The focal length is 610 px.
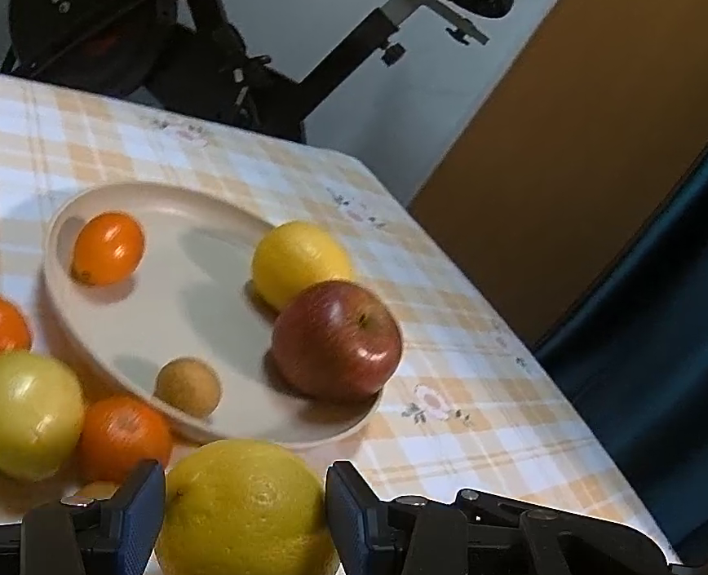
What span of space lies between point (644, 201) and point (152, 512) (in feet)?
2.992

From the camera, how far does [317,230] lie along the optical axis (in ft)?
1.159

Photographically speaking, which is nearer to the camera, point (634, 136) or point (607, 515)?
point (607, 515)

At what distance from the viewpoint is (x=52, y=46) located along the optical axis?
4.045 feet

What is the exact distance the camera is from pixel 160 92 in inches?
51.25

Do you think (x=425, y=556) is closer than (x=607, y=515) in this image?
Yes

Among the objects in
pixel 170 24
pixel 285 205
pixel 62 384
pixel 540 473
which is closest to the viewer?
pixel 62 384

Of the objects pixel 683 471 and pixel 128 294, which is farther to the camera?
pixel 683 471

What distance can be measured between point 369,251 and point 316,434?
0.849ft

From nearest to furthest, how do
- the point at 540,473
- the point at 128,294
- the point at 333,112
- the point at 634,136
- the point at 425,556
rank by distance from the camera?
the point at 425,556
the point at 128,294
the point at 540,473
the point at 634,136
the point at 333,112

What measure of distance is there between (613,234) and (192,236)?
0.729 meters

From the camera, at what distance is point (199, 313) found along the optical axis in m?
0.319

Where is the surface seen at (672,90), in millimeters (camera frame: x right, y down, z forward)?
(487, -294, 791)

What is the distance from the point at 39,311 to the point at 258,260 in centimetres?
13.1

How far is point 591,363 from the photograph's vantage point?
0.938m

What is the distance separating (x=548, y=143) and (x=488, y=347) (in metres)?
0.480

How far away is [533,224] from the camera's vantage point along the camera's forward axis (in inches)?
36.29

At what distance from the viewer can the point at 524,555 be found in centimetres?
8.6

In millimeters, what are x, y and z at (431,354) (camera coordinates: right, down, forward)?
(58, 48, 445)

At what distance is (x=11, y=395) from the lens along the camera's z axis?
0.170m

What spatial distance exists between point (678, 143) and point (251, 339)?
77.9 centimetres

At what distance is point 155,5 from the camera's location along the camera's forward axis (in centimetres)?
116.5

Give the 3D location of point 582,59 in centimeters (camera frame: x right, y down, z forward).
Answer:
(34.8, -33.5, 81.4)
